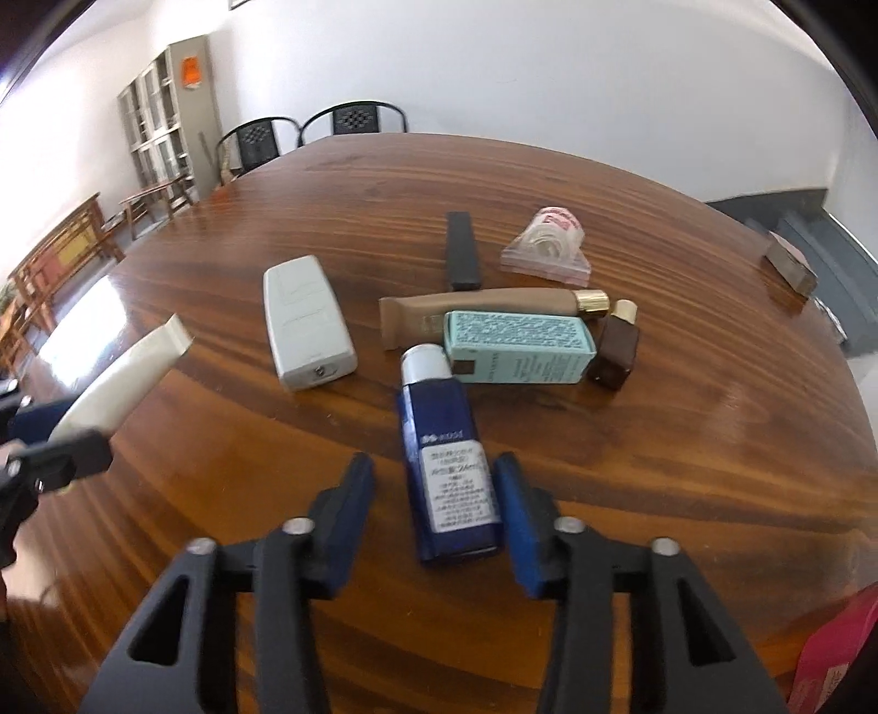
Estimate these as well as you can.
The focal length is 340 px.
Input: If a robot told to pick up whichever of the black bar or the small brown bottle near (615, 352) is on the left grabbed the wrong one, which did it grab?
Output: The small brown bottle.
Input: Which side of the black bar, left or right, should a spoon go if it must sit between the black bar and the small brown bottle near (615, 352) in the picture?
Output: Right.
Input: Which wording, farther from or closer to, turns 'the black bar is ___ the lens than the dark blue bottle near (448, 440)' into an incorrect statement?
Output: Closer to.
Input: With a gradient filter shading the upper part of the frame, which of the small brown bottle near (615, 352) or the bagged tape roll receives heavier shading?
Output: The bagged tape roll.
